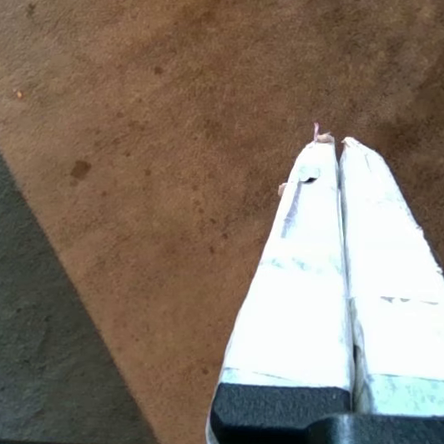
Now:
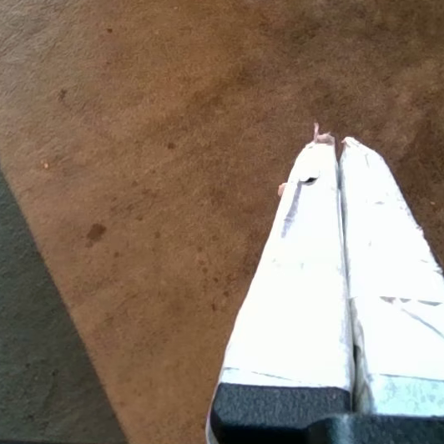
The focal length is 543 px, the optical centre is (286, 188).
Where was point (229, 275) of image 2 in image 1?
[227, 216]
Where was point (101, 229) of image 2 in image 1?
[85, 166]
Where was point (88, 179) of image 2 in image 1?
[67, 109]
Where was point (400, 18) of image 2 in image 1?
out of view
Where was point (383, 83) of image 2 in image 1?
out of view
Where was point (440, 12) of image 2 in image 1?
out of view
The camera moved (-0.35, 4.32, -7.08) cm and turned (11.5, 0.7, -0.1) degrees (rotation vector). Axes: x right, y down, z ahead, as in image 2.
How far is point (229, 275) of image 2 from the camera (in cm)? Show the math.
In image 1: (227, 216)
Lens distortion: small
With the camera's turn undone = (227, 216) rotated by (-11.5, -0.7, 0.1) degrees = (218, 328)
Parallax in y = 328 - 275 = 53 px
Pixels from centre = 328 - 188 = 140 px
Depth = (focal length · move down - pixels from centre · move ahead) / parallax = (543 · 4.32 - 140 · (-7.08)) / 53 = (2345.76 - (-991.2)) / 53 = 3336.96 / 53 = 63.0 cm
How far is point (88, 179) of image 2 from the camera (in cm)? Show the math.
In image 1: (67, 109)
Lens distortion: small
With the camera's turn undone = (67, 109) rotated by (-11.5, -0.7, 0.1) degrees = (61, 218)
Parallax in y = 218 - 179 = 39 px
Pixels from centre = 218 - 188 = 30 px
Depth = (focal length · move down - pixels from centre · move ahead) / parallax = (543 · 4.32 - 30 · (-7.08)) / 39 = (2345.76 - (-212.4)) / 39 = 2558.16 / 39 = 65.6 cm
